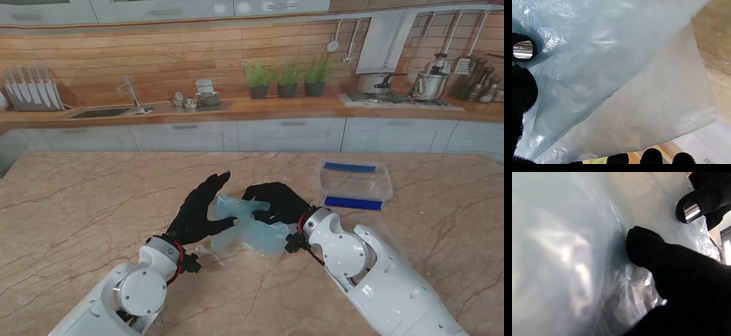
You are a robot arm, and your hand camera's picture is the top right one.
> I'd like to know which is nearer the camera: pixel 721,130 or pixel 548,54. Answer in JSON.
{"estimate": "pixel 548,54"}
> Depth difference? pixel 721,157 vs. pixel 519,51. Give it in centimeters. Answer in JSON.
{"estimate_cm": 27.5}
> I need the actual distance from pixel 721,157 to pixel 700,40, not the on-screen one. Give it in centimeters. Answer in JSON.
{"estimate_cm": 31.2}
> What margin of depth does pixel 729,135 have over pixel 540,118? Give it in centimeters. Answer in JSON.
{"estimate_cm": 29.2}
